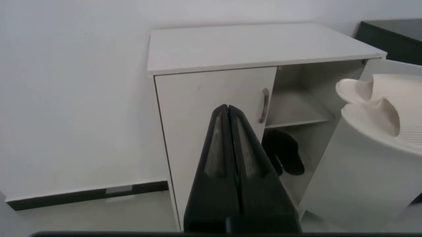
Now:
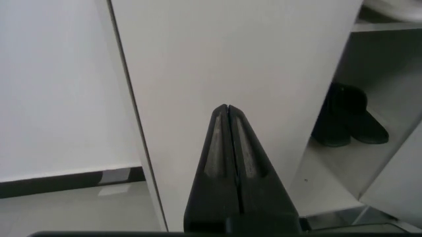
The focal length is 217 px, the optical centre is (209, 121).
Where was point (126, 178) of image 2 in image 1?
[130, 192]
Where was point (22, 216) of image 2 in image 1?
[51, 220]
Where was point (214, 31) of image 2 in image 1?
[197, 125]
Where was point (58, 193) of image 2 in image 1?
[77, 202]
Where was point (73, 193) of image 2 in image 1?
[89, 203]
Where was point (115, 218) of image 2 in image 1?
[123, 222]
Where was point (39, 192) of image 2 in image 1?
[63, 202]
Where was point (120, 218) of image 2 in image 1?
[127, 222]
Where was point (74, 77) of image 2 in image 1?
[103, 124]
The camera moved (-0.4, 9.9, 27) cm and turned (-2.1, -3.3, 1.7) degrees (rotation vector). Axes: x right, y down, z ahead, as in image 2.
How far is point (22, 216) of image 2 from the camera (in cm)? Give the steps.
In image 1: (51, 220)
Lens distortion: small
With the camera's turn undone = (51, 220) rotated by (2.1, 3.3, -1.7) degrees = (74, 211)
Disparity in x = 74 - 22 = 52 px
Pixels from centre = 74 - 209 = -135 px
Depth = (focal length * move right - pixels from centre * move ahead) / disparity = (217 * (-0.4) - (-135) * 27) / 52 = (-86.8 - (-3645)) / 52 = 3558.2 / 52 = 68.4 cm
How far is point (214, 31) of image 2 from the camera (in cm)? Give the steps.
In image 1: (197, 125)
Lens distortion: small
With the camera's turn undone = (197, 125) rotated by (2.1, 3.3, -1.7) degrees = (210, 117)
Disparity in y = 117 - 31 = 86 px
Pixels from centre = 117 - 121 = -4 px
Depth = (focal length * move down - pixels from centre * move ahead) / disparity = (217 * 9.9 - (-4) * 27) / 86 = (2148.3 - (-108)) / 86 = 2256.3 / 86 = 26.2 cm
